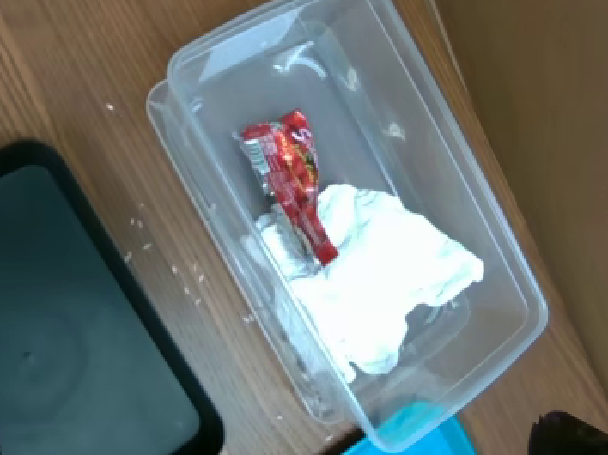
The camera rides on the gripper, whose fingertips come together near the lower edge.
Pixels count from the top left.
The red wrapper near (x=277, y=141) sits 39 cm from the gripper's fingertips.
